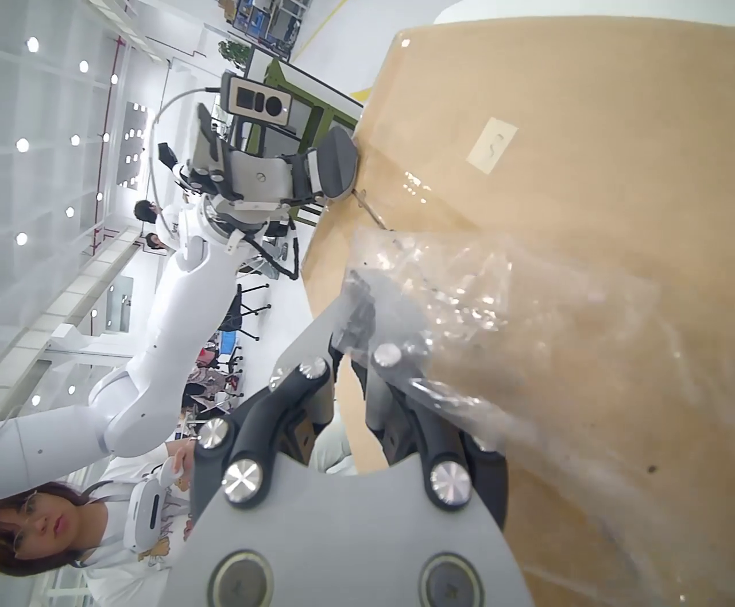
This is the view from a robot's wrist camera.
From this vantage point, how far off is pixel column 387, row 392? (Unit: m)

0.08 m.

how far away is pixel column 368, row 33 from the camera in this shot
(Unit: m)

2.28 m.

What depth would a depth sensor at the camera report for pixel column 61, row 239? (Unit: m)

4.86 m.

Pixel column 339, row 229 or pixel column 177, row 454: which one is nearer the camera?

Pixel column 339, row 229.

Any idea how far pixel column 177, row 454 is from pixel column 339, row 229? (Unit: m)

0.89 m.

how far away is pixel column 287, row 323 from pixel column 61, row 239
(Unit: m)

5.49 m.

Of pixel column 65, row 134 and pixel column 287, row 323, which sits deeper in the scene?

Pixel column 65, row 134.

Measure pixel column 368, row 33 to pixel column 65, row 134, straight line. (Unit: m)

5.60 m.

